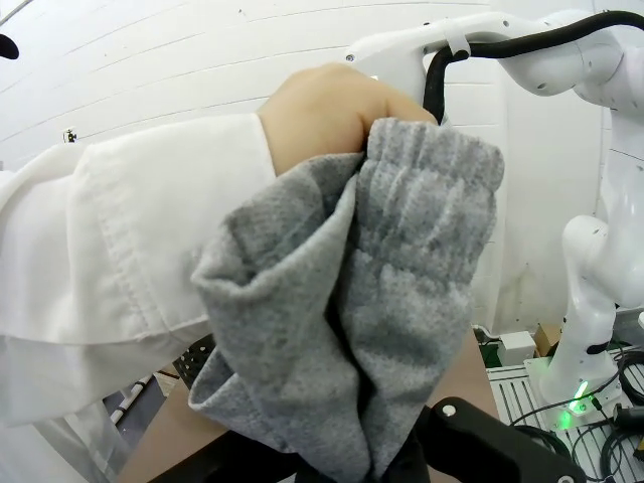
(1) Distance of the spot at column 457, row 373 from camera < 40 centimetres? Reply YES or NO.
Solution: NO
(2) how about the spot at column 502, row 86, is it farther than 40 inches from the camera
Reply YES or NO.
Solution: YES
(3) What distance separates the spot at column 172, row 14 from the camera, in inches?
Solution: That's 58.7 inches.
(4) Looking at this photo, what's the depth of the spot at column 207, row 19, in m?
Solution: The spot at column 207, row 19 sits about 1.495 metres away.
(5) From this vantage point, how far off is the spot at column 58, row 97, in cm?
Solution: 171.5 centimetres.
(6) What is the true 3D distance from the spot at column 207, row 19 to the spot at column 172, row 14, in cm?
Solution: I'd say 21.3 centimetres.
